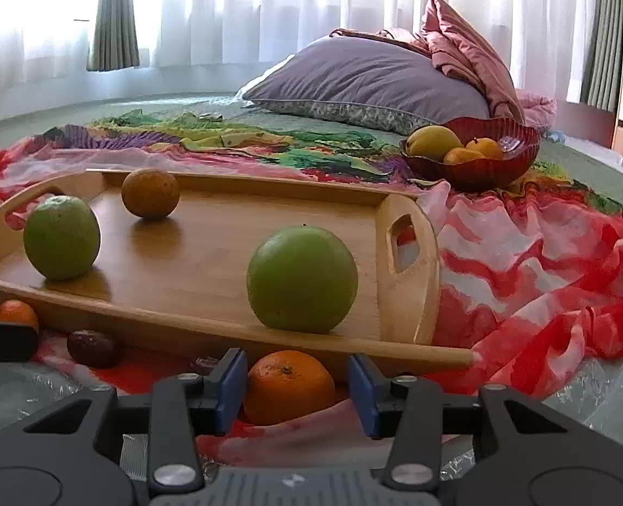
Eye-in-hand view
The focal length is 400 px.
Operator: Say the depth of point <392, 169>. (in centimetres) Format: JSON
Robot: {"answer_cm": 54.1}
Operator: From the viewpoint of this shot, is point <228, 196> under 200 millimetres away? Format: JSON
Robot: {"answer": false}
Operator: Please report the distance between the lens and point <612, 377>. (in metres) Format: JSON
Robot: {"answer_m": 0.187}
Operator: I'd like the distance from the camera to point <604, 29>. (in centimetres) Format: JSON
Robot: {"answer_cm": 119.1}
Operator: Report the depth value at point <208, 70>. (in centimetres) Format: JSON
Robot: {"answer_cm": 167.7}
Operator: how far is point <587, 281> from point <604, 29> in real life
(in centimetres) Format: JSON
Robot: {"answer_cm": 167.3}
